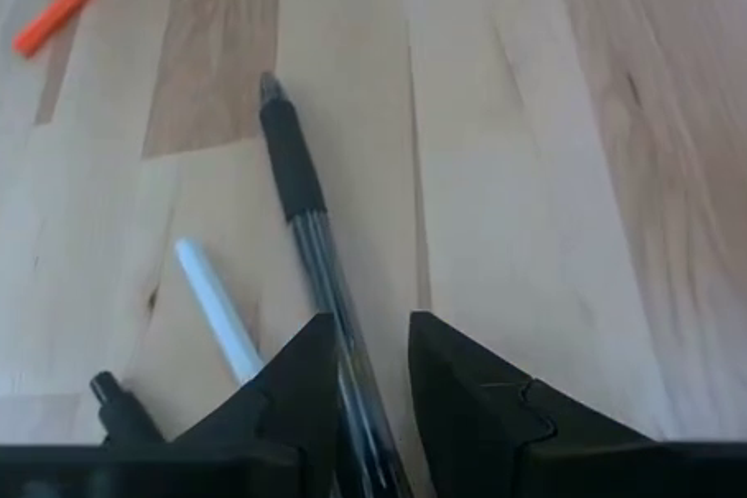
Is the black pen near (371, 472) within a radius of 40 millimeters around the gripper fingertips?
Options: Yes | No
Yes
